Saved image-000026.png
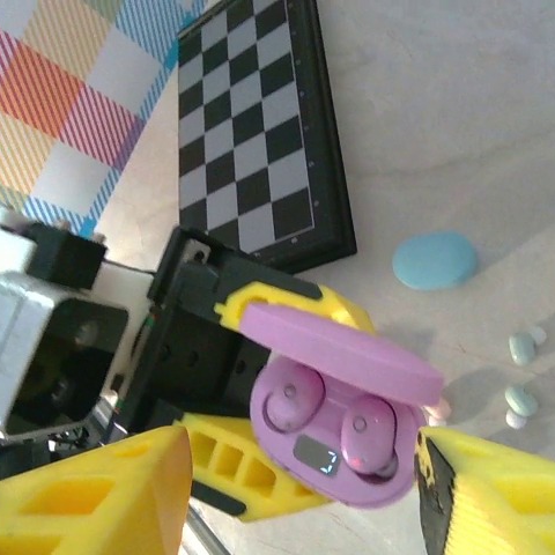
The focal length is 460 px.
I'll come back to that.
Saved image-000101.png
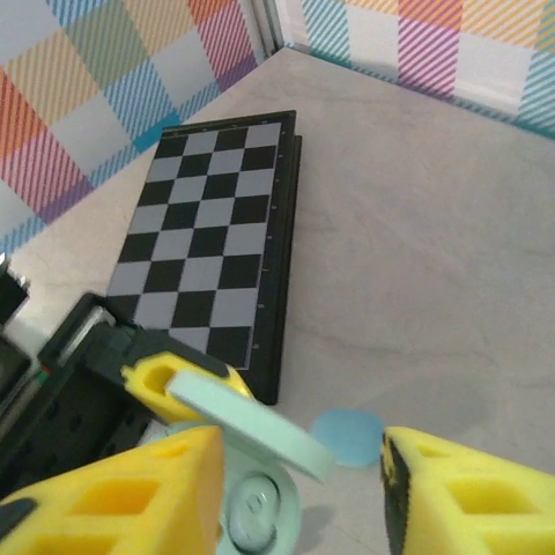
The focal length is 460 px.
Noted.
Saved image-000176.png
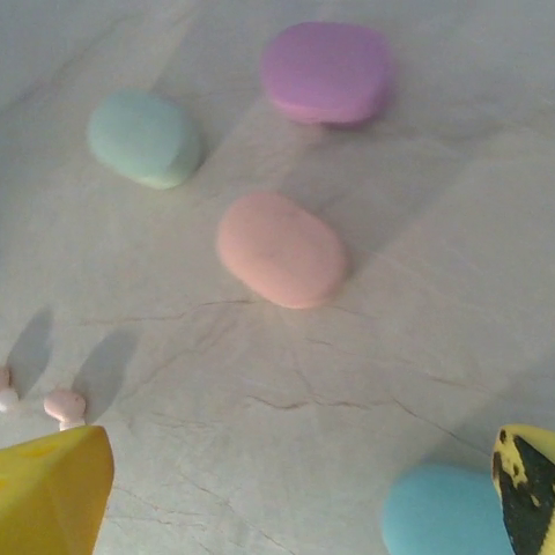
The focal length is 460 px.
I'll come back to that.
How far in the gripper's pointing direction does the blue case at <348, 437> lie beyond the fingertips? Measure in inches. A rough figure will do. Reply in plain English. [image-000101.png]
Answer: 7 inches.
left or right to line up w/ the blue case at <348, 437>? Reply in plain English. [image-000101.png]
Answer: Right for the blue case at <348, 437>.
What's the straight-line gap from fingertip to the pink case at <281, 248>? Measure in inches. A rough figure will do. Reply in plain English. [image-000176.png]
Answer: My estimate: 4 inches.
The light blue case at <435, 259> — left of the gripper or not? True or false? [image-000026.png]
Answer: false
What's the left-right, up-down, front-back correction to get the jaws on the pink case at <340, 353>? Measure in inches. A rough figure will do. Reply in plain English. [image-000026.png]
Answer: 0 inches right, 0 inches up and 1 inch forward in the gripper frame.
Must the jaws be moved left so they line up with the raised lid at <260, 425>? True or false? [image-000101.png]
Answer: true
